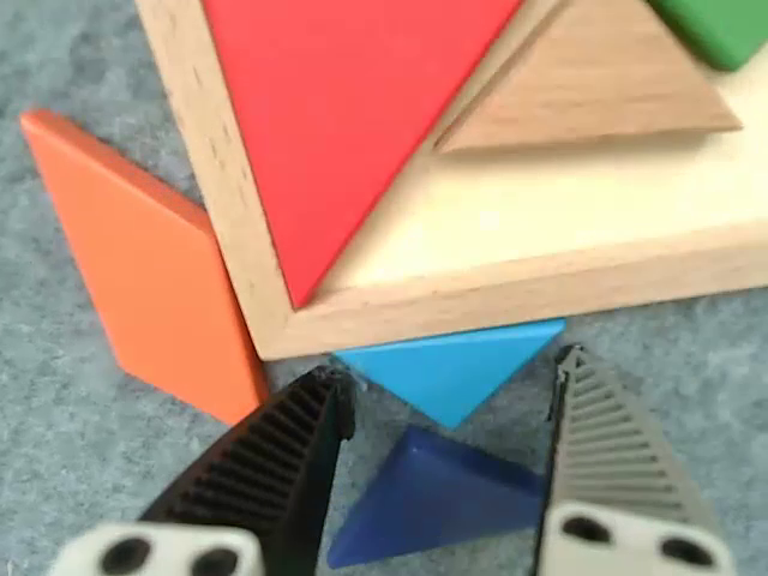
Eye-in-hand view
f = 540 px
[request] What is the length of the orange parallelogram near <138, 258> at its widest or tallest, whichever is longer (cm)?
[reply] About 5.6 centimeters, I think.
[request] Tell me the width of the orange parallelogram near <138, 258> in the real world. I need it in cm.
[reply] 2.6 centimeters or so.
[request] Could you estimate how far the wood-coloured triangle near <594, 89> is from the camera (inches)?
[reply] That's 3.3 inches.
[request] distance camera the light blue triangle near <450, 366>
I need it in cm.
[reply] It's about 11.0 centimeters away.
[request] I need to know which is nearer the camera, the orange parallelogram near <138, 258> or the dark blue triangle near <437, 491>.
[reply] The orange parallelogram is nearer.
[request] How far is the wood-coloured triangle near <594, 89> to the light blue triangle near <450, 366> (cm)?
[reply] Roughly 5.7 centimeters in a straight line.
